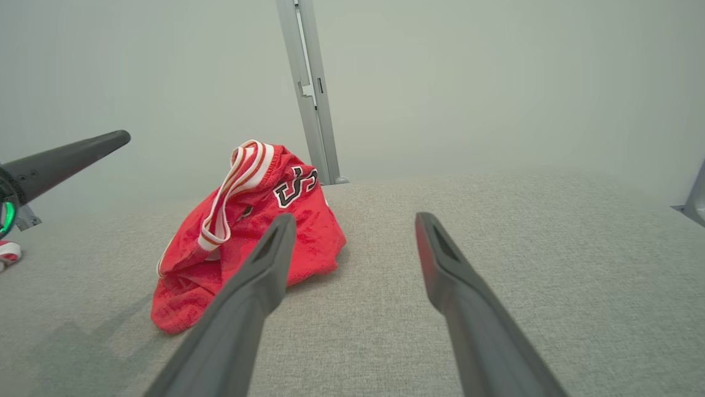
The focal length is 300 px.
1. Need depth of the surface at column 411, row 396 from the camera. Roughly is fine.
approximately 8 inches
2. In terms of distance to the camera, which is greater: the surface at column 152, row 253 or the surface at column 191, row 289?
the surface at column 152, row 253
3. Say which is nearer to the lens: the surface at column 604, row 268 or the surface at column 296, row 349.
the surface at column 296, row 349
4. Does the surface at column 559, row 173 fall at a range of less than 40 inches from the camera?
yes
